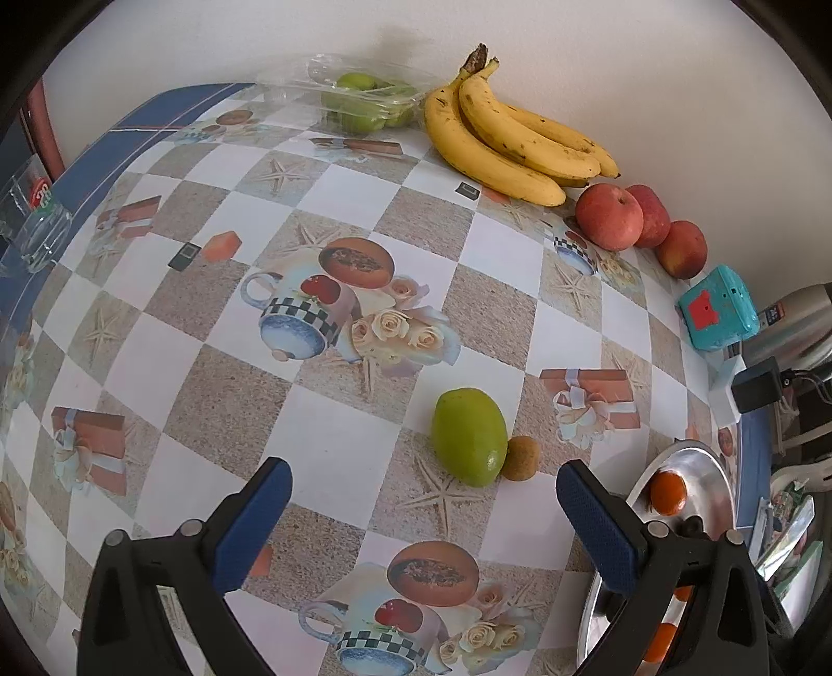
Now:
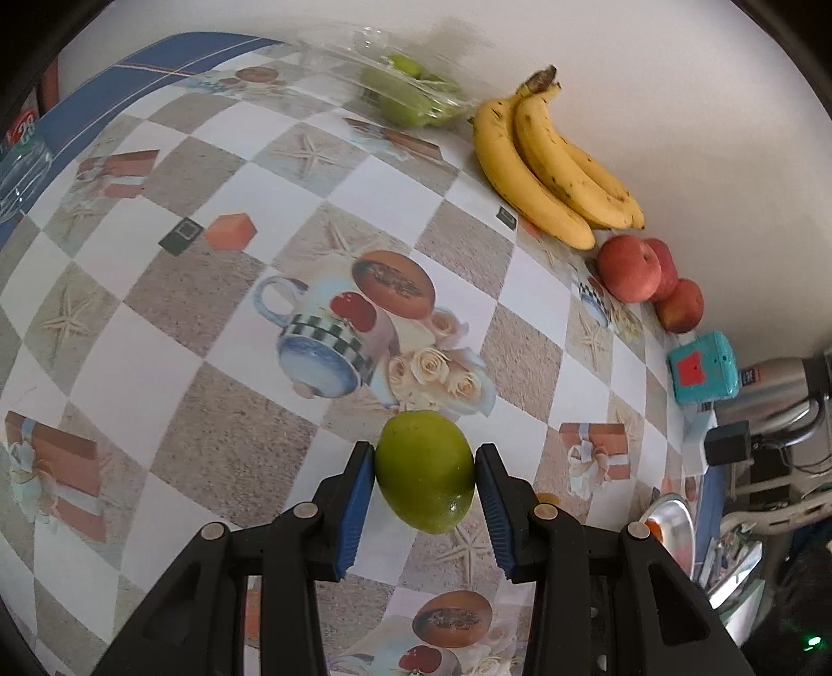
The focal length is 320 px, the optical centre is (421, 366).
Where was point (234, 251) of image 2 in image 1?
[224, 261]
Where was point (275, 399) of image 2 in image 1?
[257, 364]
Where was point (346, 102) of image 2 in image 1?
[312, 125]
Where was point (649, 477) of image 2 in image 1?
[666, 427]
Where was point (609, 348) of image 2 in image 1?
[596, 295]
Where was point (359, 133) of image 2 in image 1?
[323, 148]
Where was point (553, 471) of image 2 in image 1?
[536, 418]
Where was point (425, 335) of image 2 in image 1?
[385, 300]
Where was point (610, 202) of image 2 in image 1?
[568, 153]
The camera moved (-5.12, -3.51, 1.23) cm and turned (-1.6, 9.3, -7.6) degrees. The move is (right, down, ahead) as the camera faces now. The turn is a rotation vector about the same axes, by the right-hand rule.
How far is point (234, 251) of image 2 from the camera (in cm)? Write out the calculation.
Match in image 1: (224, 261)
Lens distortion: too large to triangulate
Depth ≈ 14.6 cm
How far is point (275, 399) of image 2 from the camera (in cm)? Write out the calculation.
Match in image 1: (257, 364)
Lens distortion: too large to triangulate
Depth ≈ 13.8 cm
